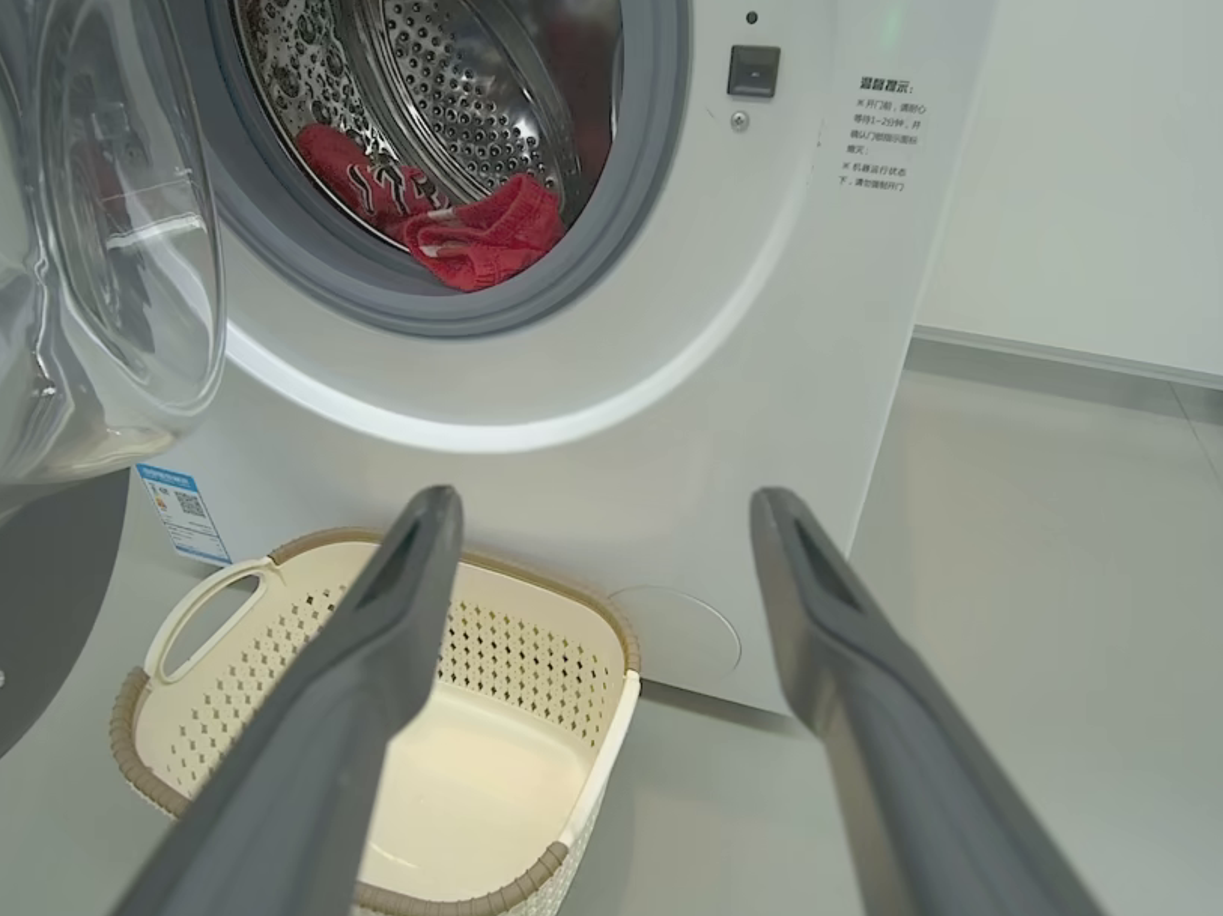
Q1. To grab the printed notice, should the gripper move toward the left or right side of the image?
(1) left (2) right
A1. 2

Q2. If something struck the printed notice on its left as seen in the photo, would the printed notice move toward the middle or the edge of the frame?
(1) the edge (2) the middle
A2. 1

